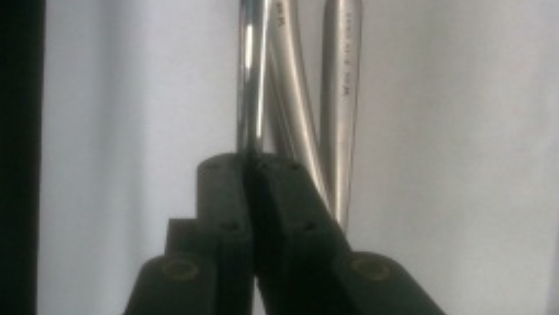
Input: How long would a straight line from the spot at (435,3) to the spot at (73,136) be? (Unit: mm) Roughly is fine. Format: JSON
Output: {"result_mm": 145}
Input: Need the camera-distance difference: the spot at (494,112) minus the spot at (73,136). (Unit: mm) Roughly is fine. Format: JSON
Output: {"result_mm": 62}
Input: Is it the case that the spot at (375,232) lies farther from the camera than the spot at (174,20)? Format: JSON
Output: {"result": true}
Input: Is the spot at (474,296) further away from the camera than the spot at (99,176)? Format: JSON
Output: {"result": true}
Input: Can you measure the spot at (474,296) to the spot at (174,20)? (Unit: mm) Roughly is fine. Format: JSON
Output: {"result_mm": 168}
Input: How far away does the spot at (435,3) sit from the point where this was shot? (Unit: mm) Roughly is fine. Format: JSON
Output: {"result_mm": 195}
Input: How far is the spot at (375,232) from the spot at (494,112)? (Unit: mm) Roughly is fine. Format: JSON
Output: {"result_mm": 71}
